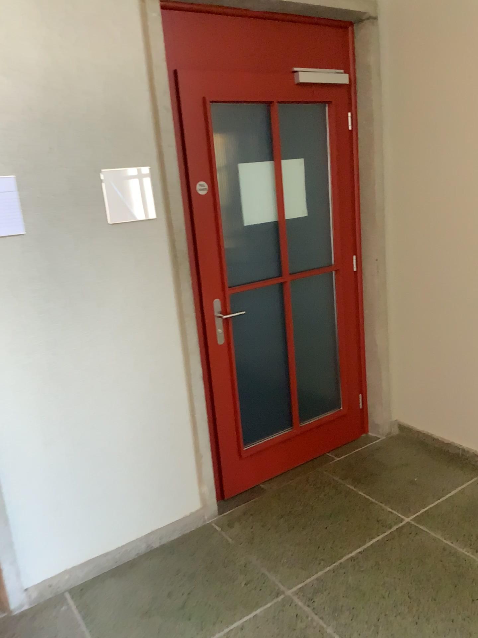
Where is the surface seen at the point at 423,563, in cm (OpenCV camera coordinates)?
(77, 104, 221)

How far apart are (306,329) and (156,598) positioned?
153 centimetres

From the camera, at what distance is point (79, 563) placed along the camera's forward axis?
7.59 feet

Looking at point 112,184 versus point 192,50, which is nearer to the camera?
point 112,184

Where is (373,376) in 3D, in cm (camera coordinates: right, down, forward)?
(84, 40, 331)

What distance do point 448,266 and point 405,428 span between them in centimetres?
109

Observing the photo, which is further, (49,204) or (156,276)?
(156,276)

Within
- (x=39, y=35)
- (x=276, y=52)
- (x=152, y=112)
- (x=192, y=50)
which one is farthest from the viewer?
(x=276, y=52)

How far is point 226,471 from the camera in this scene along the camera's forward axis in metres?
2.76

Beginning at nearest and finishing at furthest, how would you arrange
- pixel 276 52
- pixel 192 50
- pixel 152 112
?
pixel 152 112 → pixel 192 50 → pixel 276 52

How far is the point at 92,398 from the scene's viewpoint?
2.25 meters

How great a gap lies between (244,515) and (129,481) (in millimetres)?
631

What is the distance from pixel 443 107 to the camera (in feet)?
8.72

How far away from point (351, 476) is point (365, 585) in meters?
0.81

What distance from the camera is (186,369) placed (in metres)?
2.49

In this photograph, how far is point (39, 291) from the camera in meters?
2.06

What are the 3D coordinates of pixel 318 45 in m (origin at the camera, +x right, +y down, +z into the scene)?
(0.42, -1.38, 2.75)

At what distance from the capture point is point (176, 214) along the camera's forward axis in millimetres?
2334

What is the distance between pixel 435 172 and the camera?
277 centimetres

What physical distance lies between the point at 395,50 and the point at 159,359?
80.2 inches

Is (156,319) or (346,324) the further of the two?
(346,324)

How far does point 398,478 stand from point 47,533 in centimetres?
176

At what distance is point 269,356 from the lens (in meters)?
2.86
